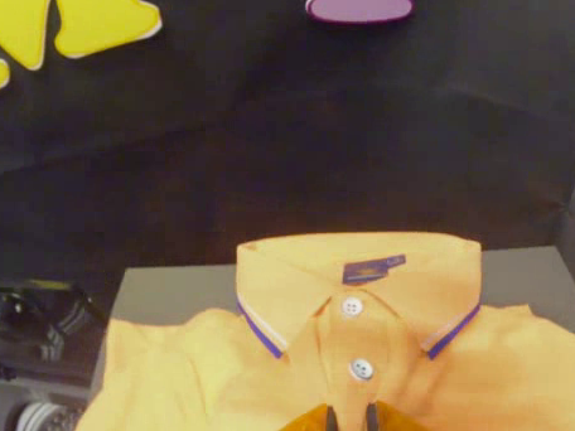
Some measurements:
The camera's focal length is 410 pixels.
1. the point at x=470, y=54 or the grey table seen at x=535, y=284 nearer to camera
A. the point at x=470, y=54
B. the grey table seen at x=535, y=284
B
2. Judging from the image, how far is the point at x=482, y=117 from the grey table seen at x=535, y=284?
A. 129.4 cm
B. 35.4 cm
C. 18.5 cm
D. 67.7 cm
B
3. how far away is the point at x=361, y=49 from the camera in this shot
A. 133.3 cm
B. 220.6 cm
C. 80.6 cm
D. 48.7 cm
D
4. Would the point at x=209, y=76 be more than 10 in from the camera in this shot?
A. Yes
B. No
A
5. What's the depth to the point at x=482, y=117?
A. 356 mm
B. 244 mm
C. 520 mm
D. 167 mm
C
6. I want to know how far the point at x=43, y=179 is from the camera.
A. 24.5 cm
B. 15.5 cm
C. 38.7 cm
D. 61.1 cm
D
